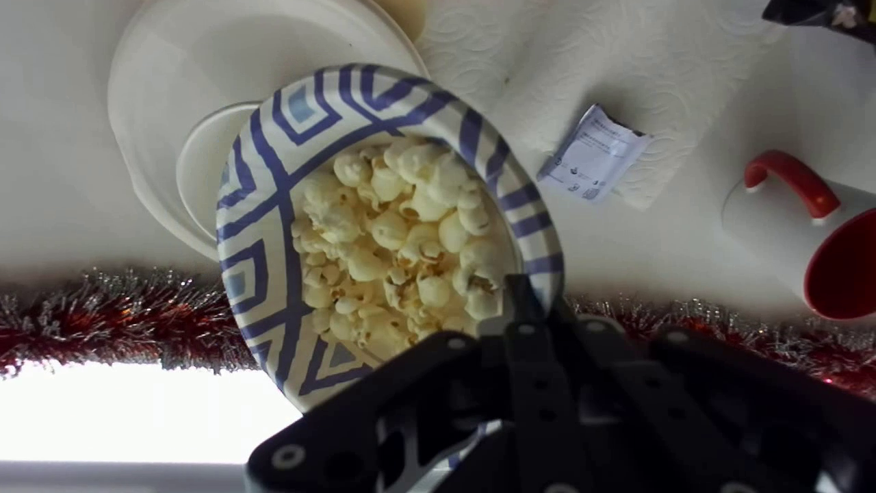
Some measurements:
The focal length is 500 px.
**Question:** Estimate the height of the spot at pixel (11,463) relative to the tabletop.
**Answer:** 40 mm

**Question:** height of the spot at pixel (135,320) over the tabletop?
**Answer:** 28 mm

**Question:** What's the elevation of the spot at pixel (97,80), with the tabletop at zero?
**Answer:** 0 mm

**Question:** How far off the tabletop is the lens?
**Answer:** 375 mm

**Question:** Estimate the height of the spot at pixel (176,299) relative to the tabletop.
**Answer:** 21 mm

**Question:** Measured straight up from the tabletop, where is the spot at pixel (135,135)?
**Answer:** 16 mm

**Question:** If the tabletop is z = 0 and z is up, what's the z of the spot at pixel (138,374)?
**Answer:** 18 mm

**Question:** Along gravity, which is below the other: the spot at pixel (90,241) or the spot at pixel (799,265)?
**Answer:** The spot at pixel (90,241)

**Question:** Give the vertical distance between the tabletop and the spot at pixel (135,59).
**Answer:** 16 mm

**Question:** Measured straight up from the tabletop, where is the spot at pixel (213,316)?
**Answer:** 44 mm

